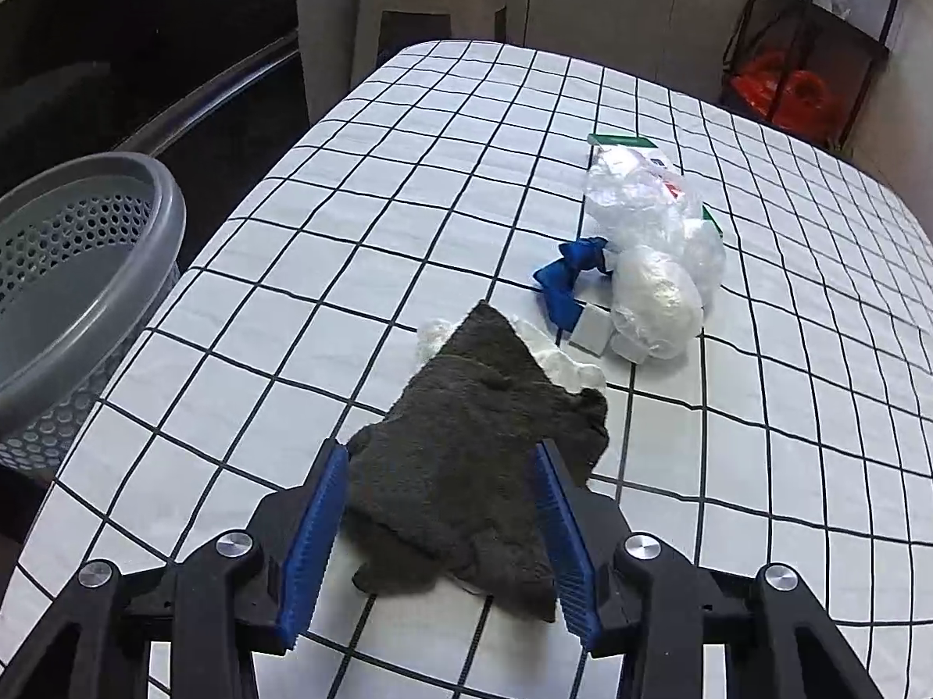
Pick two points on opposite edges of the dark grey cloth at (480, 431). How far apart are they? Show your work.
Physical size ≈ 8.8 cm
Edge pixels: (437, 576), (512, 330)
Size in pixels = √((512 - 437)² + (576 - 330)²) = 257 px
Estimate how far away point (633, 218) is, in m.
0.212
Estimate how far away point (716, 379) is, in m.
0.212
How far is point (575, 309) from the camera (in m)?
0.219
